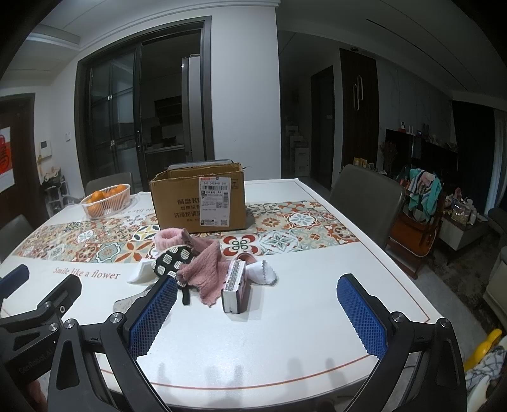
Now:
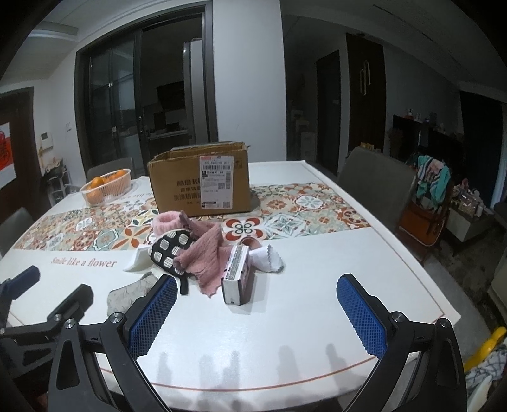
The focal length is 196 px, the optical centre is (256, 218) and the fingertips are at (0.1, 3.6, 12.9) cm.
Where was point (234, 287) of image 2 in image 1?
[233, 297]
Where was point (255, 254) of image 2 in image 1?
[251, 268]
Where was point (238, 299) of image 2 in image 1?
[236, 308]
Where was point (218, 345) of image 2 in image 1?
[218, 349]
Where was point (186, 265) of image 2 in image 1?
[188, 278]
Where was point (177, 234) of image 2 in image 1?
[179, 250]
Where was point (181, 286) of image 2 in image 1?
[183, 298]
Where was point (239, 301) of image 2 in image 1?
[237, 310]
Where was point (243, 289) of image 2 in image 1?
[241, 299]
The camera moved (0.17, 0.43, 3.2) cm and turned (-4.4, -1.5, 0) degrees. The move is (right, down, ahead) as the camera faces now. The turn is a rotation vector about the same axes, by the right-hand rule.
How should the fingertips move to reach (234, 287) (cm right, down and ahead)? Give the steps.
In image 1: (233, 297)
Lens distortion: small
With the camera's turn undone = (233, 297) rotated by (4.4, 1.5, 0) degrees = (239, 280)
Disparity in y = 280 − 287 = -7 px, too small to triangulate
Depth ≈ 22.8 cm
Right of the camera ≈ -2.6 cm
Down from the camera ≈ 8.4 cm
From the fingertips = (right, down, depth) − fingertips = (-2.6, 8.4, 22.8) − (0.1, 3.6, 12.9) = (-2.7, 4.8, 9.9) cm
If I closed now, would that point be between the fingertips? no
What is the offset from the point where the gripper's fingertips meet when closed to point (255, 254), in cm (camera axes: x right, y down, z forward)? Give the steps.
In image 1: (251, 268)
Lens distortion: small
With the camera's turn undone = (251, 268) rotated by (4.4, 1.5, 0) degrees = (256, 252)
Disparity in y = 252 − 254 = -2 px, too small to triangulate
Depth ≈ 29.3 cm
Right of the camera = (x − centre x) × depth / focal length = (255 − 256) × 29.3 / 196 = -0.1 cm
Down from the camera = (y − centre y) × depth / focal length = (254 − 218) × 29.3 / 196 = 5.4 cm
From the fingertips = (right, down, depth) − fingertips = (-0.1, 5.4, 29.3) − (0.1, 3.6, 12.9) = (-0.2, 1.8, 16.4) cm
If I closed now, would that point be between the fingertips? no
